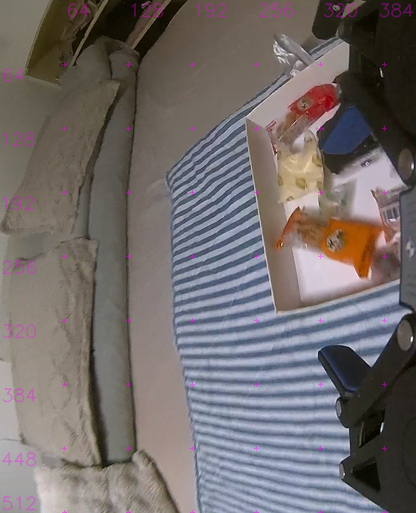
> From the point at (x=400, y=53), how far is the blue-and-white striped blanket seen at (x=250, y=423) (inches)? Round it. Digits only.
19
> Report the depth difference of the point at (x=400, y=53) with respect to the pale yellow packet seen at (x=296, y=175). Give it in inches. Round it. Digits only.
-13
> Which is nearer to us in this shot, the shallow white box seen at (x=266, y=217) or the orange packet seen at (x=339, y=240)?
orange packet
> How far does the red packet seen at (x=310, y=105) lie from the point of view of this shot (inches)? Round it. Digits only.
14
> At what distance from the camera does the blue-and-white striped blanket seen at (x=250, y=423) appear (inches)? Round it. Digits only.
16
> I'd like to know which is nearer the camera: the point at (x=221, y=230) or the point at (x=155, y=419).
point at (x=221, y=230)
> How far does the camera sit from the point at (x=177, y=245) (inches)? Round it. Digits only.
25
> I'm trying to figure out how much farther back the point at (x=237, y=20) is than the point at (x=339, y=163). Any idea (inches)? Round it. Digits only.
13
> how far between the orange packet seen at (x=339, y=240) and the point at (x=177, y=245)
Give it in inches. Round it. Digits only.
16
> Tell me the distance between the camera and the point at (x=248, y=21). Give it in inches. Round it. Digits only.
23
